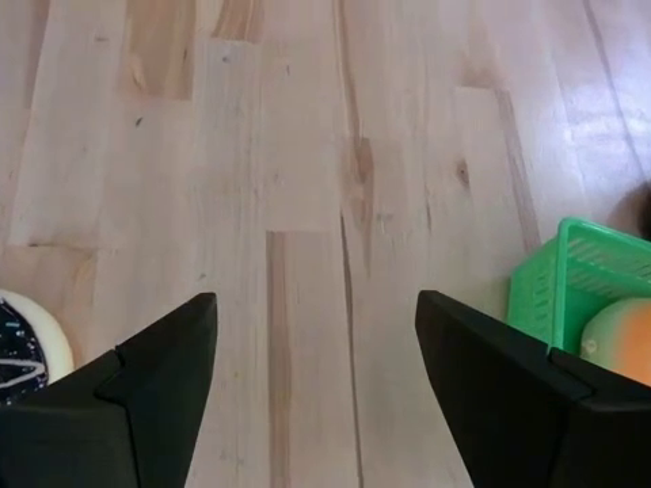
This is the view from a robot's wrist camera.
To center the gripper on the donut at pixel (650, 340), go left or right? For alignment with the donut at pixel (650, 340), the direction of travel is right.
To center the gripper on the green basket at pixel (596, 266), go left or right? For alignment with the green basket at pixel (596, 266), the direction of travel is right.
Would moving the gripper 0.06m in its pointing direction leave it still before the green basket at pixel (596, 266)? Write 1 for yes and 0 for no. 1
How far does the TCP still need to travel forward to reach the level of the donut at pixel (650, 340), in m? The remaining forward travel before the fingers are even with the donut at pixel (650, 340) is 0.103m.
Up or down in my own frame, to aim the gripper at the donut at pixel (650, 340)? For pointing at the donut at pixel (650, 340), the required vertical shift in the gripper's own frame is down.
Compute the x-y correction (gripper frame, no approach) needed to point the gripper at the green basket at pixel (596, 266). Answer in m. The alignment correction needed for the green basket at pixel (596, 266) in the gripper's frame is 0.158m to the right and 0.041m down.
